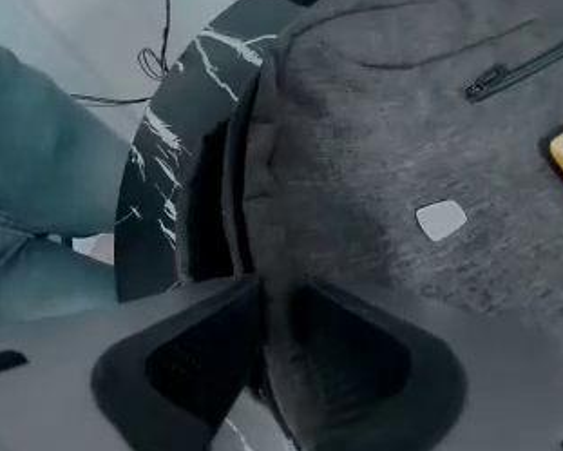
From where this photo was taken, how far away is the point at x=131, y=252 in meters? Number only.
0.246

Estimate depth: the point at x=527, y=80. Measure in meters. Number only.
0.147

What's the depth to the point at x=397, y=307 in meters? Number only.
0.088

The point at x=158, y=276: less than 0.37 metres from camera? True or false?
true

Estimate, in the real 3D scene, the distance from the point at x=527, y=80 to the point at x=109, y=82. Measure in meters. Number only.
1.323

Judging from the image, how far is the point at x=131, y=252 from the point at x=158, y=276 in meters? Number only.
0.040

